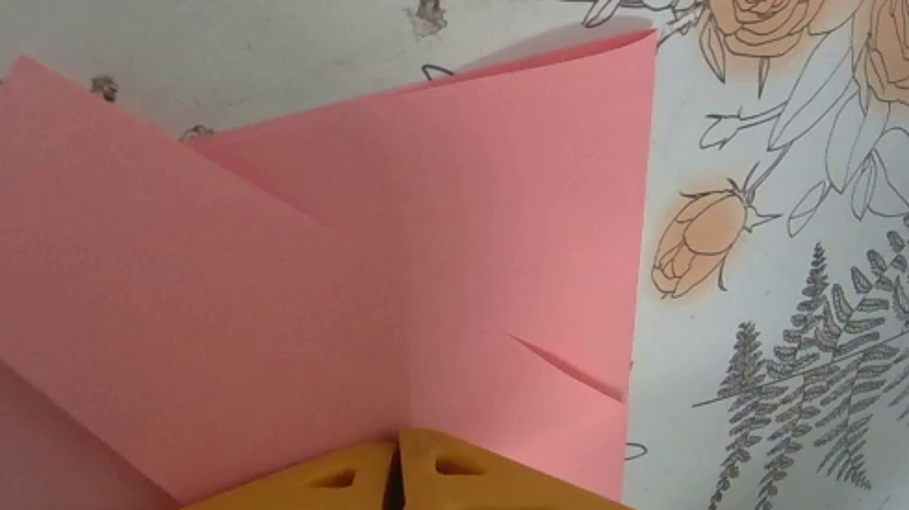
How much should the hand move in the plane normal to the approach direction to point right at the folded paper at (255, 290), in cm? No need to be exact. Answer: 1 cm to the left, 3 cm up
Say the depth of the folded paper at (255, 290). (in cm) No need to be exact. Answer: roughly 7 cm
